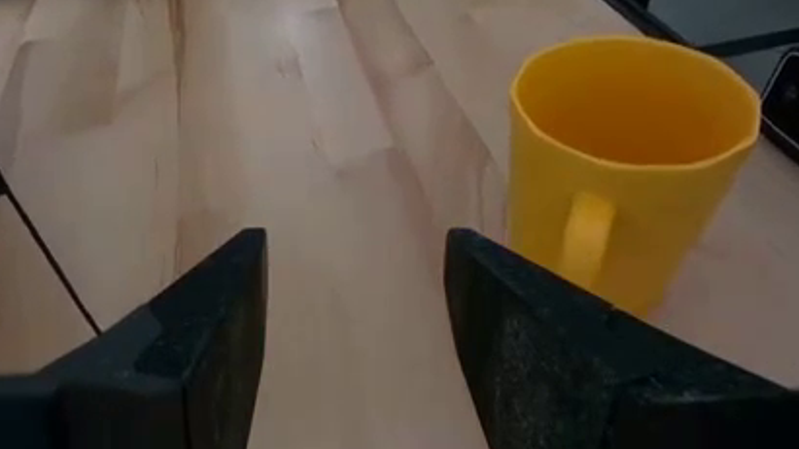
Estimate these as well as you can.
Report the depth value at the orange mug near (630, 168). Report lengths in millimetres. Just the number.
212

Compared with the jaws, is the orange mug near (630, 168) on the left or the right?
right

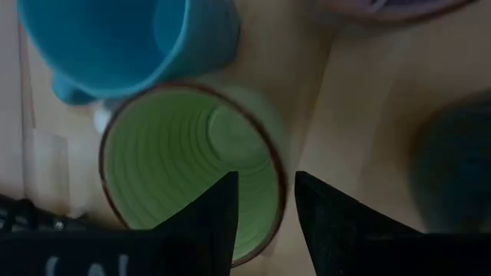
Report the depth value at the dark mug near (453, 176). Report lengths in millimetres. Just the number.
174

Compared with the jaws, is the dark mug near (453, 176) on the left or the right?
right

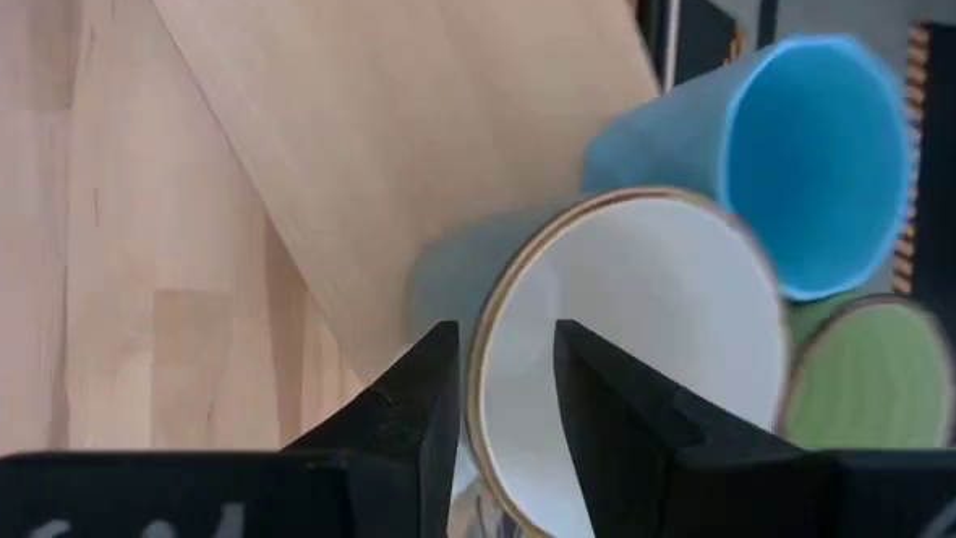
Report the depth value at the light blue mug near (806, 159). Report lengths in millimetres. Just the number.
219

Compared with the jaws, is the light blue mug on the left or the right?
right

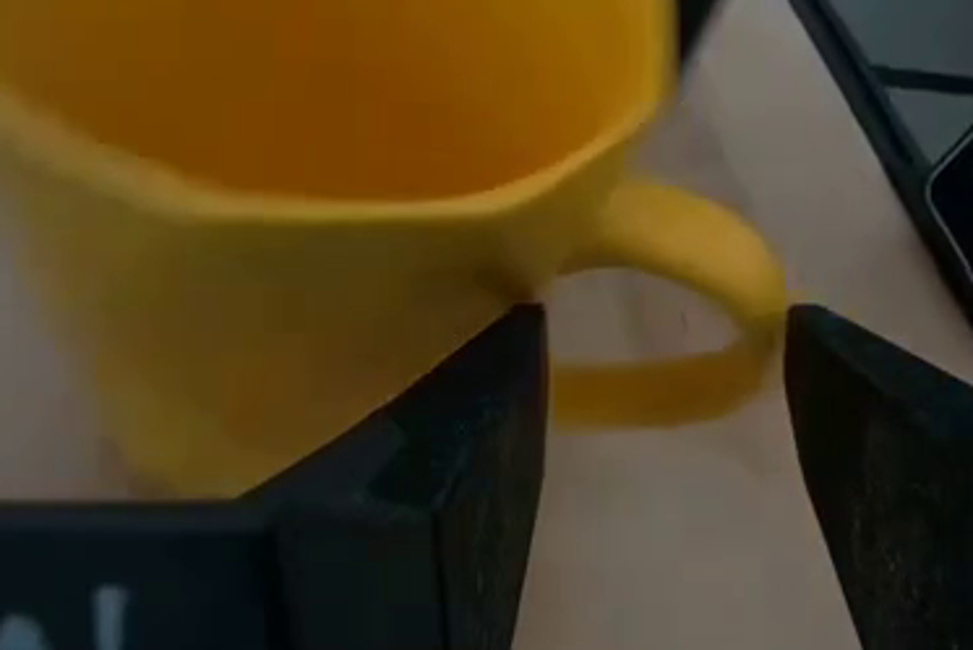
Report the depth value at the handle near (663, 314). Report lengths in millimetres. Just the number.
204

